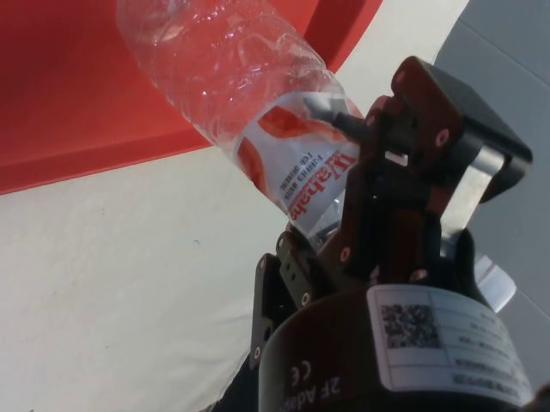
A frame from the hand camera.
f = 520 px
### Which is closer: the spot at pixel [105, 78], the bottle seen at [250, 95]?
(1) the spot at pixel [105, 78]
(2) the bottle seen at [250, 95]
2

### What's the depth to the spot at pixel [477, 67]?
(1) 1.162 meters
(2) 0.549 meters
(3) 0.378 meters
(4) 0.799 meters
1

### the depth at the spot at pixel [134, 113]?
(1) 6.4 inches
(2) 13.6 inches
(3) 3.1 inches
2

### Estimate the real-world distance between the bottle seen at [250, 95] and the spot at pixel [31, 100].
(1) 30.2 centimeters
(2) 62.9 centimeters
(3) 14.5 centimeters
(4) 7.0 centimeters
3

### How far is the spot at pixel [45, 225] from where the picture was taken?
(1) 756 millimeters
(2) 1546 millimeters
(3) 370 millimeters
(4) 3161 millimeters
3

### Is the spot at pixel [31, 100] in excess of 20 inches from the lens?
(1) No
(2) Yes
1

